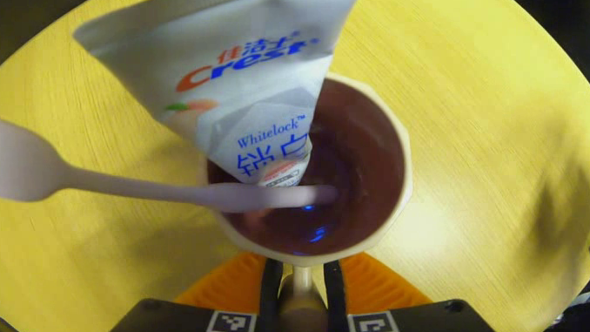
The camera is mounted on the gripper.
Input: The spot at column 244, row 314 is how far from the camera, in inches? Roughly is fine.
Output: 3 inches
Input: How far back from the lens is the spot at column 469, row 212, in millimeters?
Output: 189 millimeters
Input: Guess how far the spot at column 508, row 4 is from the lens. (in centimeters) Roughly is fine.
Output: 22 centimeters
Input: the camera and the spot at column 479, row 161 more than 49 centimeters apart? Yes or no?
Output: no
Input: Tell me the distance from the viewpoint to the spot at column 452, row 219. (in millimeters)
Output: 189 millimeters
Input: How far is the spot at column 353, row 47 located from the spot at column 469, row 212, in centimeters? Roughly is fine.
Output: 19 centimeters
